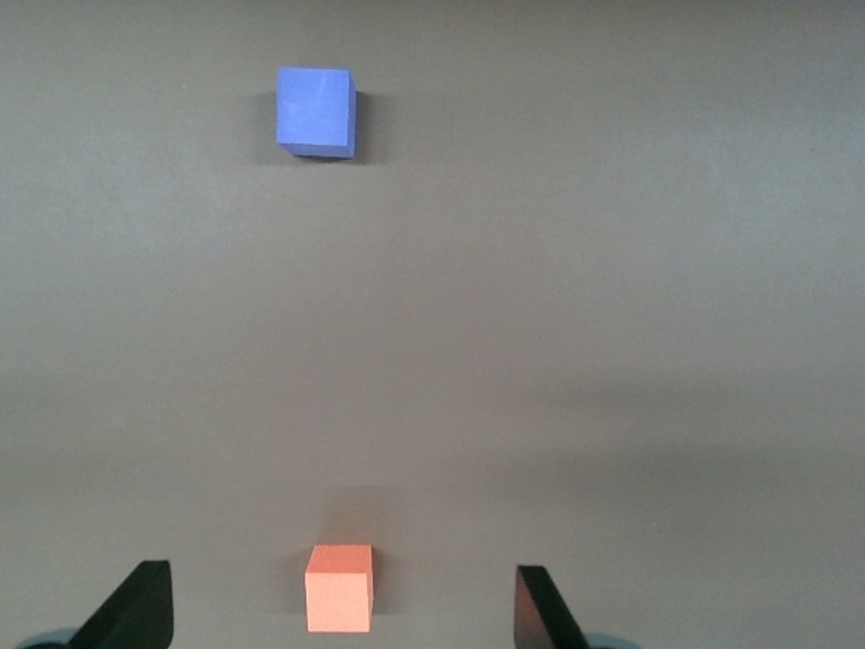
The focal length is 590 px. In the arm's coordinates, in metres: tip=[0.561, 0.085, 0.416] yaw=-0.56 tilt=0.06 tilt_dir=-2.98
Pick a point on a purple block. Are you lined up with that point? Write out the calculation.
Purple block: pixel (316, 112)
Going straight down, the gripper lands at: (391, 358)
Error right in the picture ≈ -0.057 m
Error up in the picture ≈ 0.215 m
Picture right, in the arm's axes = (cos(yaw), sin(yaw)) = (cos(-0.56), sin(-0.56)) = (0.847, -0.531)
Picture up, in the arm's axes = (-sin(yaw), cos(yaw)) = (0.531, 0.847)
Move = error right · picture right + error up · picture up = -0.057 · (0.847, -0.531) + 0.215 · (0.531, 0.847) = (0.066, 0.212) m
Goal = tip + move = (0.561, 0.085) + (0.066, 0.212) = (0.627, 0.297) m
Length of the move = √(0.066² + 0.212²) = 0.222 m
Lined up (within 0.02 m)? 0.222 ≥ 0.02, so no
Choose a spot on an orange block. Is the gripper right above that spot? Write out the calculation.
Orange block: pixel (340, 589)
Going straight down, the gripper lands at: (391, 358)
Error right in the picture ≈ -0.050 m
Error up in the picture ≈ -0.218 m
Picture right, in the arm's axes = (cos(yaw), sin(yaw)) = (cos(-0.56), sin(-0.56)) = (0.847, -0.531)
Picture up, in the arm's axes = (-sin(yaw), cos(yaw)) = (0.531, 0.847)
Move = error right · picture right + error up · picture up = -0.050 · (0.847, -0.531) + (-0.218) · (0.531, 0.847) = (-0.158, -0.158) m
Goal = tip + move = (0.561, 0.085) + (-0.158, -0.158) = (0.403, -0.073) m
Length of the move = √((-0.158)² + (-0.158)²) = 0.223 m
Lined up (within 0.02 m)? 0.223 ≥ 0.02, so no
